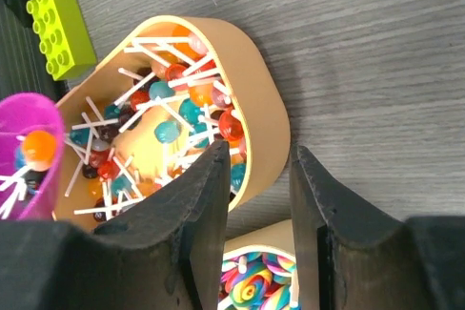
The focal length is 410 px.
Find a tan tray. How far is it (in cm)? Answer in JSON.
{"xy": [239, 60], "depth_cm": 18.9}
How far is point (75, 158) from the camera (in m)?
0.293
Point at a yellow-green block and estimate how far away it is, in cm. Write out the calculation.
Position in the image: (59, 27)
Endpoints: (39, 37), (84, 22)
Size in the image = √((84 − 39)² + (37 − 22)²) = 47 px
Physical size ≈ 3.6 cm
Distance from the camera = focal length × physical size / size in the image = 410 × 3.6 / 47 = 31.4 cm
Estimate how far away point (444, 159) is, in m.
0.175
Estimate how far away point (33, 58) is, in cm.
30.8
